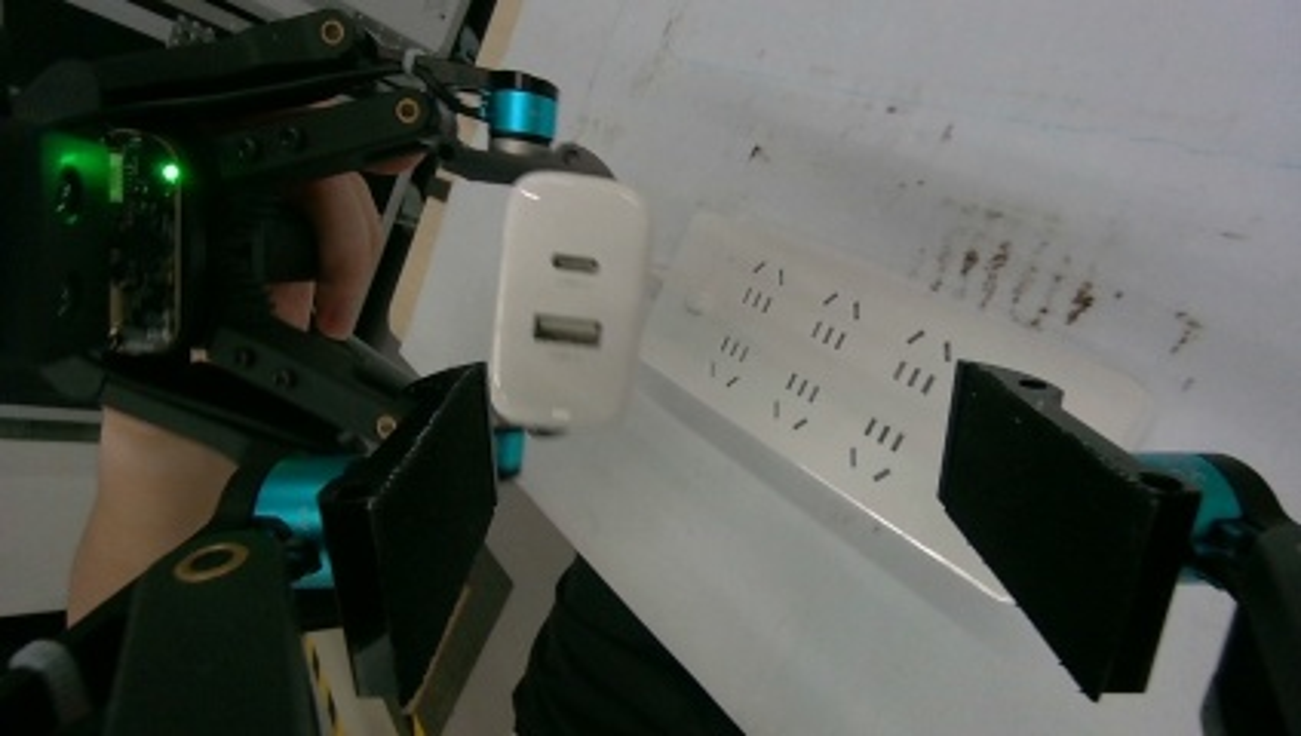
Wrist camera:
What's the distance to the white power strip @ (811, 345) from the camera position?

0.288 m

Figure out the length of the white UGREEN charger @ (575, 253).

0.056 m

Not the length, the width: how wide is the white UGREEN charger @ (575, 253)?

0.032 m

